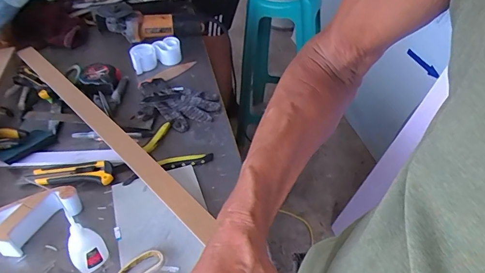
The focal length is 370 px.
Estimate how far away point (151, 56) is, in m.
0.917
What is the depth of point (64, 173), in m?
0.624
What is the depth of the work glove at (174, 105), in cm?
80.5
